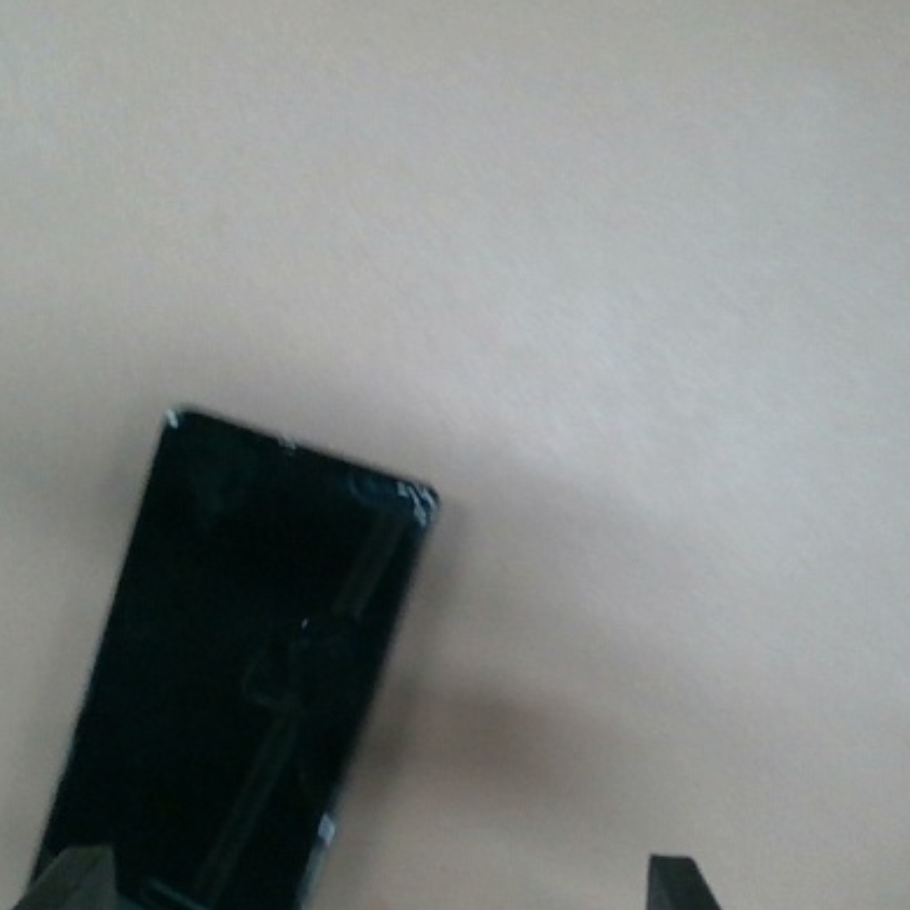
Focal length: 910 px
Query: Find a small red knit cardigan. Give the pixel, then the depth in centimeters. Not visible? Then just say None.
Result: None
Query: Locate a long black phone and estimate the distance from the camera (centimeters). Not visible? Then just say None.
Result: (249, 705), 22 cm
